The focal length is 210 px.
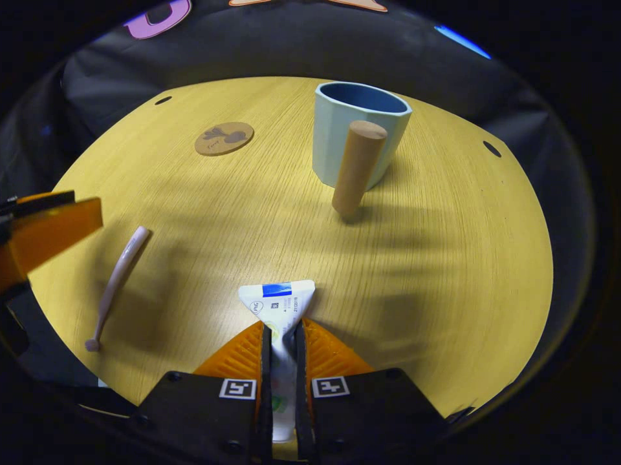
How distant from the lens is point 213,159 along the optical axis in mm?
222

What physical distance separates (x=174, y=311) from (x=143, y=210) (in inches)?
5.54

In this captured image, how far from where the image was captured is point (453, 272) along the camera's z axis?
0.17 metres

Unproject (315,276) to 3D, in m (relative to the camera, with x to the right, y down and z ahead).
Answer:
(0.004, 0.040, 0.162)

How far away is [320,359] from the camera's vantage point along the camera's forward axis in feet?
0.29

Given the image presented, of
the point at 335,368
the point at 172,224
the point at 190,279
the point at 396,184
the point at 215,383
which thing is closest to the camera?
the point at 215,383

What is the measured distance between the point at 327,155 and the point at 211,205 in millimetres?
125

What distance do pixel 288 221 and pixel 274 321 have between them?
9.9 cm

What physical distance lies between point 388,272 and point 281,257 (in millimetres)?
93

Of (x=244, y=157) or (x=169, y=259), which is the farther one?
(x=244, y=157)

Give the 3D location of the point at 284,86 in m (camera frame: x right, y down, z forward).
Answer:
(-0.042, -0.365, 0.347)

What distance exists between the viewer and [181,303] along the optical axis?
5.60 inches

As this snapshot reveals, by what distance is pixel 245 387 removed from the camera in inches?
2.24

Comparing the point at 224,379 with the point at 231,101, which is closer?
the point at 224,379

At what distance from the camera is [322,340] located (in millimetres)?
110

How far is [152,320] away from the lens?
131 millimetres

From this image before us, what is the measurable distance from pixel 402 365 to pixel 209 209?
243mm

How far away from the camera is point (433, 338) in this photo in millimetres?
138

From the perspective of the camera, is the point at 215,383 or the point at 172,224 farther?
the point at 172,224

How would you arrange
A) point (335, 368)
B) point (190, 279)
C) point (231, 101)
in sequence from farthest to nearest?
point (231, 101) > point (190, 279) > point (335, 368)

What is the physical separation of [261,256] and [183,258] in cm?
7.5

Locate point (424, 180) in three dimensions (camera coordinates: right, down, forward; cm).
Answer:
(14.0, -7.1, 21.9)

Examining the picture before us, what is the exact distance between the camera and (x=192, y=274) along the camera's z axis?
155 mm
